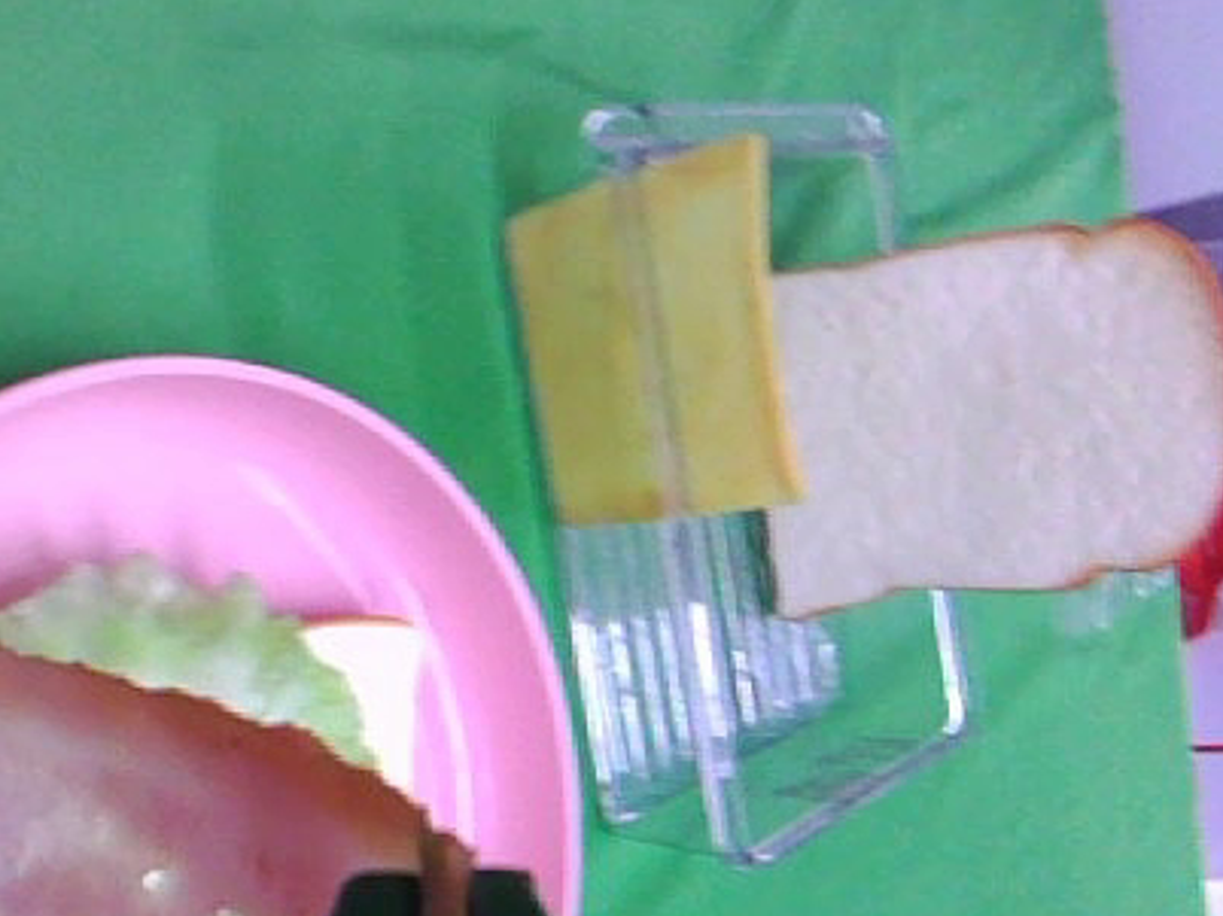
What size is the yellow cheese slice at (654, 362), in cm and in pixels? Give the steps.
Real span ≈ 8.2 cm
Endpoints: (634, 175), (671, 511)
Span in pixels = sqrt((671 - 634)^2 + (511 - 175)^2) = 338 px
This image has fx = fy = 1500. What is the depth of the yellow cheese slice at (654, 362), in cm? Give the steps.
Depth = focal length * real span / span in pixels = 1500 * 8.2 / 338 = 36.4 cm
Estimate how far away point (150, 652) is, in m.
0.283
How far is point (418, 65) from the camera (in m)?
0.386
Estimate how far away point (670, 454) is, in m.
0.369
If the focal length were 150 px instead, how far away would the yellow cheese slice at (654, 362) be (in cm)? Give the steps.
Depth = focal length * real span / span in pixels = 150 * 8.2 / 338 = 3.6 cm
